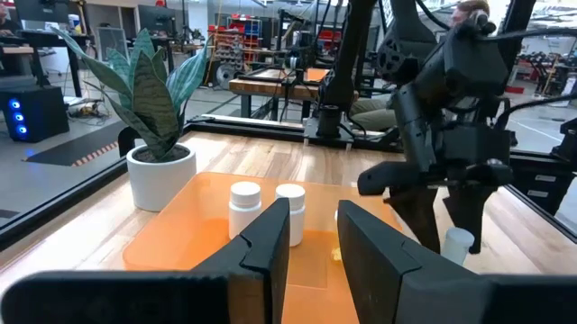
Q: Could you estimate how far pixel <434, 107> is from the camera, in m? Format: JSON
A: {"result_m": 0.320}
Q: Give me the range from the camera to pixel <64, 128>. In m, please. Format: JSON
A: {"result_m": 3.085}
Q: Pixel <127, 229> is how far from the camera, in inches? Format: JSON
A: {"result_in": 15.0}
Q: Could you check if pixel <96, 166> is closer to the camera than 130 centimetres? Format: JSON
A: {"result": false}
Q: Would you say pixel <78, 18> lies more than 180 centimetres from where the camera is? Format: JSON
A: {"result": true}
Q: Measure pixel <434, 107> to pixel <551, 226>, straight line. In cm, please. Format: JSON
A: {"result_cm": 33.4}
